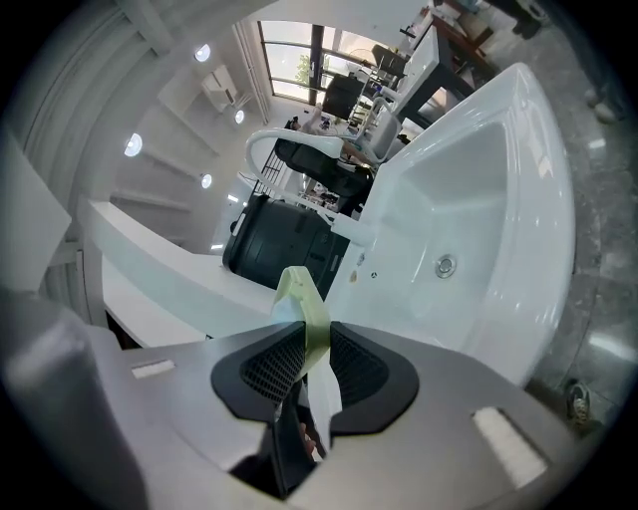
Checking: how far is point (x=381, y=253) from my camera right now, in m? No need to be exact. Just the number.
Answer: 0.38
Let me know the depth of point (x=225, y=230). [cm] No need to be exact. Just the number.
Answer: 520
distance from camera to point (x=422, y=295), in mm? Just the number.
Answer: 331
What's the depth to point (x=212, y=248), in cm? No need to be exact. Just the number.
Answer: 514
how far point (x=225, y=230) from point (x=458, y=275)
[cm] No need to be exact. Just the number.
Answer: 634
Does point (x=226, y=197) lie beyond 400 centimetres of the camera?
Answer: Yes.
